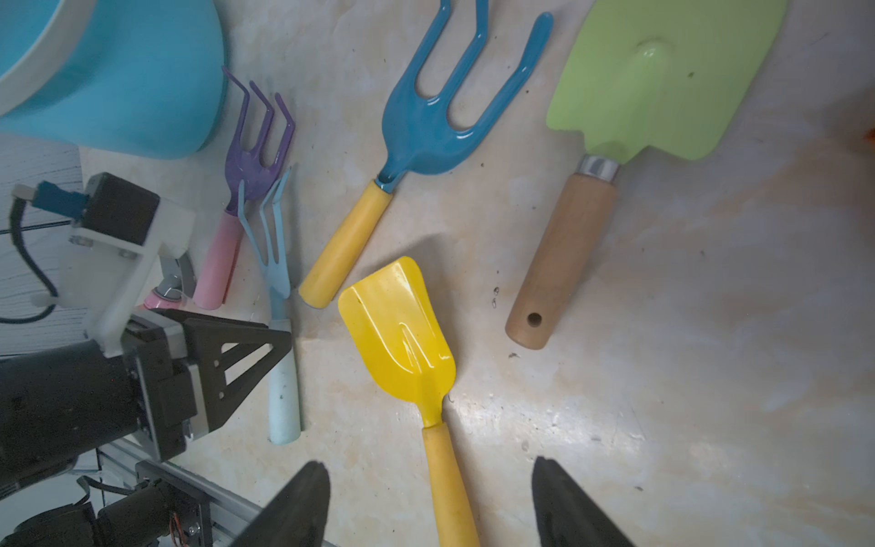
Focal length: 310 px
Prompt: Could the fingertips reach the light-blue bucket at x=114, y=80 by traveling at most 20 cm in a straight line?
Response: no

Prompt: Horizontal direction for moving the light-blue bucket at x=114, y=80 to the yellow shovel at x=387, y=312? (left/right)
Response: right

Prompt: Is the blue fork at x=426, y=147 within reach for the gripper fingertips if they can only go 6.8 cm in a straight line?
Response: no

